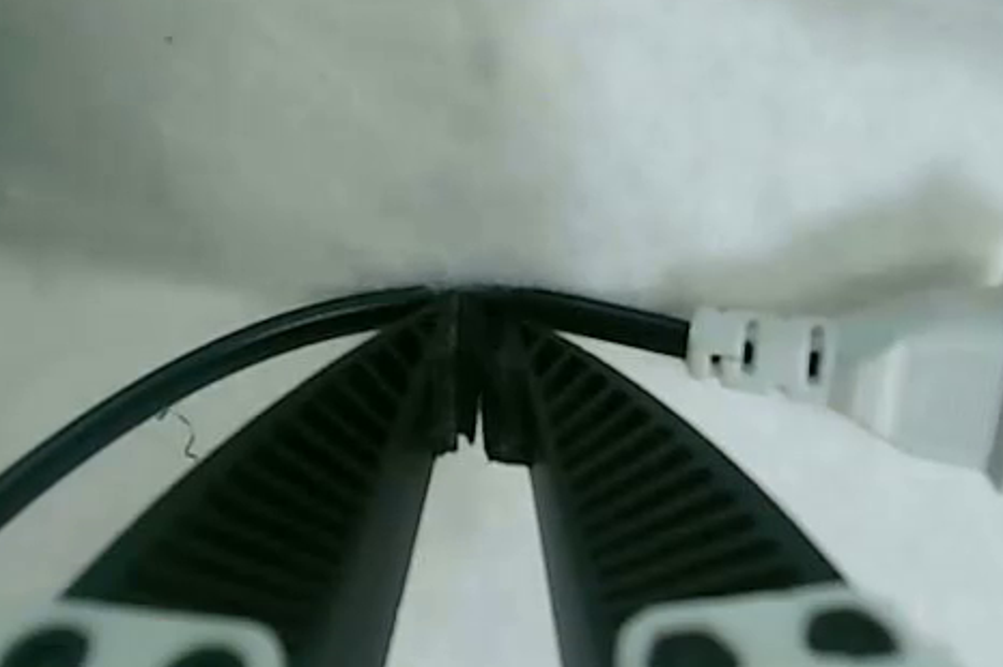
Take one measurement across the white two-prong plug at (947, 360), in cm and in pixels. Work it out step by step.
Physical size ≈ 2.4 cm
Endpoints: (913, 452), (975, 289)
Size in the image = √((975 - 913)² + (452 - 289)²) = 174 px
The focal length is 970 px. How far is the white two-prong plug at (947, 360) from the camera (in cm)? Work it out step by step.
Distance from the camera = focal length · physical size / size in the image = 970 · 2.4 / 174 = 13.4 cm
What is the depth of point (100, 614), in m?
0.078
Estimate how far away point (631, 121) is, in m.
0.133
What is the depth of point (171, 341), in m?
0.150
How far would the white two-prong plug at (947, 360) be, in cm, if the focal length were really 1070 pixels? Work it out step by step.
Distance from the camera = focal length · physical size / size in the image = 1070 · 2.4 / 174 = 14.8 cm
